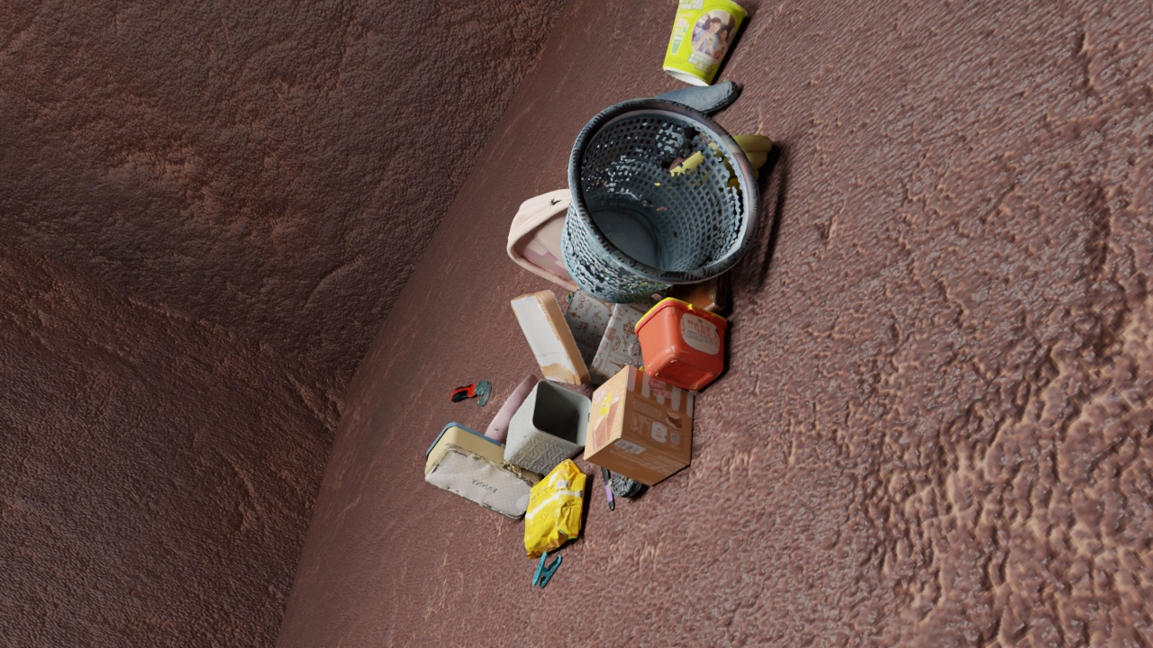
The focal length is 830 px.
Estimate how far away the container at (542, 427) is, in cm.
120.4
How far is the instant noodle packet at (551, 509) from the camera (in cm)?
111.1
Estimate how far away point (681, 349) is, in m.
0.893
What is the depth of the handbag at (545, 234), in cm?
123.2
